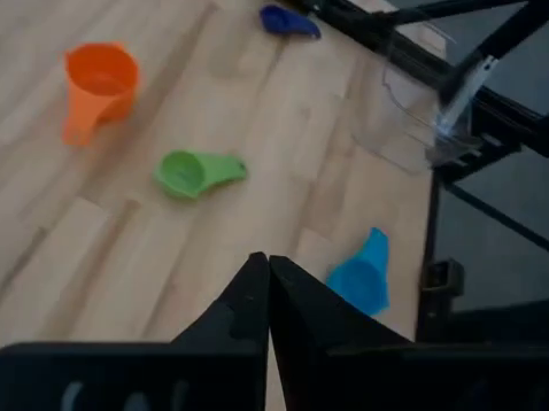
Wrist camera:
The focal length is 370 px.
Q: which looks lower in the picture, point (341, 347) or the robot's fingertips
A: point (341, 347)
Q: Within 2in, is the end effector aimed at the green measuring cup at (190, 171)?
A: no
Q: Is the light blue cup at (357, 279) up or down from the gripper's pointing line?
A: down
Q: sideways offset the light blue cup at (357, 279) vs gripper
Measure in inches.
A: right 5.7in
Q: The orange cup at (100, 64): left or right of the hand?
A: left
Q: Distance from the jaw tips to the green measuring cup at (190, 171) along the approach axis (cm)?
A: 36.2cm
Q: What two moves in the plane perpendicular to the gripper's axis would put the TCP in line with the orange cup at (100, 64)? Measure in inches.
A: left 7.1in and up 2.6in
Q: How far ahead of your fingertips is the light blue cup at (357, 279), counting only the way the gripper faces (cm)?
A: 32.3cm
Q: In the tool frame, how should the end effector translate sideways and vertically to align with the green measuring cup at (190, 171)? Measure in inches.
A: left 2.8in and down 2.5in
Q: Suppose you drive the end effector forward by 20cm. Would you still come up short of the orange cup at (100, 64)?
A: yes
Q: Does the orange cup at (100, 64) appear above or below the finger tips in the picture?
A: above
